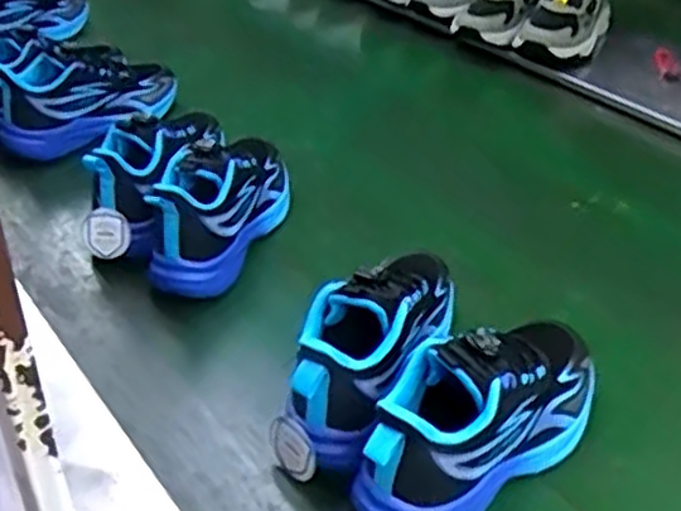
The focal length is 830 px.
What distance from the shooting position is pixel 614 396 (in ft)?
2.313

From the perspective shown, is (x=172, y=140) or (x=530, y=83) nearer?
(x=172, y=140)

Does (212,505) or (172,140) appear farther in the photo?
(172,140)

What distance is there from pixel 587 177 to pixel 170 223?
676 mm

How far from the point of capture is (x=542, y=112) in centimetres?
121.8

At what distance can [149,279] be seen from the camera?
79.1 centimetres

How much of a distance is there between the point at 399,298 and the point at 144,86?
0.585 metres

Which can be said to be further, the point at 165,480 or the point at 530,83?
the point at 530,83

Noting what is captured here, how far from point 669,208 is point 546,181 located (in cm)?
17.1

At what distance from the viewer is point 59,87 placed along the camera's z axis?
0.971 metres

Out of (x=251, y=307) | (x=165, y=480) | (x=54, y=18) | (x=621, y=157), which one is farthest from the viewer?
(x=54, y=18)

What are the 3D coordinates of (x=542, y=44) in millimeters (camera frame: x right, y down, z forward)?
(286, -299, 1197)

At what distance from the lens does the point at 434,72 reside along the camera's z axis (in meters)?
1.359

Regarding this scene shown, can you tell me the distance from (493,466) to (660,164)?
27.21 inches

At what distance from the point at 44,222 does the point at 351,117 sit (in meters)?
0.651

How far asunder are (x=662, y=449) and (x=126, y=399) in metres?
0.429

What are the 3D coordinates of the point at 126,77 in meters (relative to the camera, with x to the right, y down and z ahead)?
(-0.275, -0.229, 1.050)

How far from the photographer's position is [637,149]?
44.90 inches

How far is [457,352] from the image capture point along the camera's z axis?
0.575 metres

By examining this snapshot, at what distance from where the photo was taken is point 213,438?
0.660 metres

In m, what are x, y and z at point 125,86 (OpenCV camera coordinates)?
(-0.277, -0.218, 1.050)

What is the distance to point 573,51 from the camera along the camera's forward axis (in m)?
1.197

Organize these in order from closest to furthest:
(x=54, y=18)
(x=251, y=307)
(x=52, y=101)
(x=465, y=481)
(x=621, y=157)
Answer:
(x=465, y=481) < (x=251, y=307) < (x=52, y=101) < (x=621, y=157) < (x=54, y=18)
